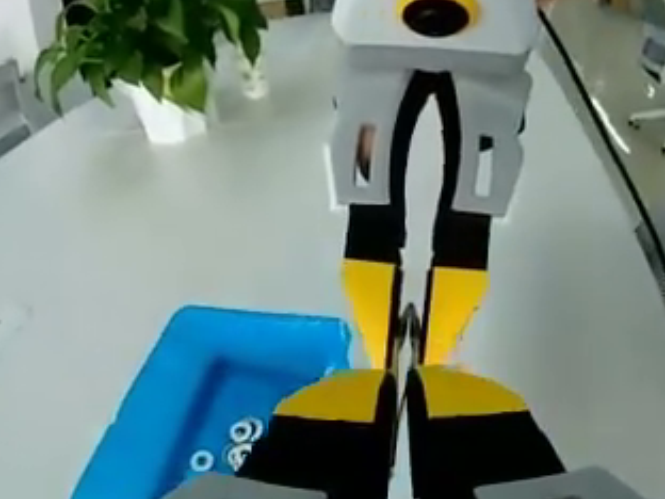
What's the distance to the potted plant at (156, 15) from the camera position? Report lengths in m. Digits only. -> 0.492
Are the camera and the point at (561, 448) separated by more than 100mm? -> Yes.
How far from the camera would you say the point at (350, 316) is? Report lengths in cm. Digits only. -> 33.7
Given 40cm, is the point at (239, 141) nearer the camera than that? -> No.
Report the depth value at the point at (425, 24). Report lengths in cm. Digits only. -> 13.4
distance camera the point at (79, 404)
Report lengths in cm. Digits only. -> 29.8
